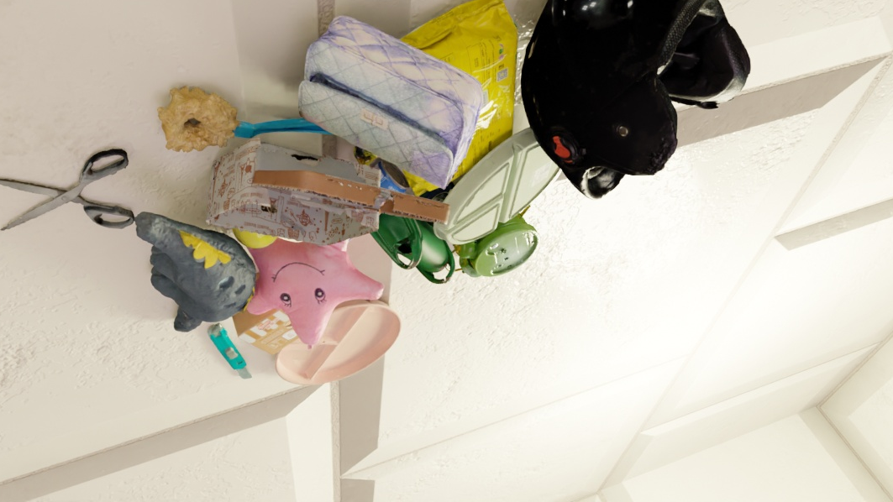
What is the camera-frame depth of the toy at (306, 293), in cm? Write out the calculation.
Opposite edges: (252, 294), (382, 294)
Physical span across the view ≈ 17.4 cm
Apparent span = 382 - 252 = 130 px
Focal length ≈ 770 px
Distance = focal length · physical span / apparent span = 770 · 17.4 / 130 = 103.1 cm
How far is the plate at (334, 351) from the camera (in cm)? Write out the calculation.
Opposite edges: (289, 382), (390, 307)
Physical span across the view ≈ 21.4 cm
Apparent span = √((390 - 289)² + (382 - 307)²) = 126 px
Distance = focal length · physical span / apparent span = 770 · 21.4 / 126 = 130.8 cm
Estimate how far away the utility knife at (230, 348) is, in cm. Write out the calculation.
Opposite edges: (212, 324), (246, 378)
Physical span across the view ≈ 10.3 cm
Apparent span = √((246 - 212)² + (378 - 324)²) = 64 px
Distance = focal length · physical span / apparent span = 770 · 10.3 / 64 = 123.9 cm
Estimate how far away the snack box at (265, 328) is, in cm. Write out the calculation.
Opposite edges: (235, 332), (295, 333)
Physical span across the view ≈ 8.8 cm
Apparent span = √((295 - 235)² + (333 - 332)²) = 60 px
Distance = focal length · physical span / apparent span = 770 · 8.8 / 60 = 112.9 cm
